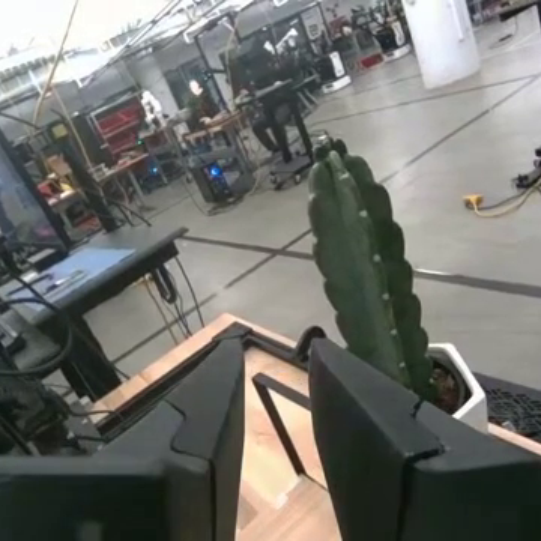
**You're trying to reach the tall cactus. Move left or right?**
Right.

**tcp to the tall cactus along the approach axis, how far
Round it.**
About 10 in.

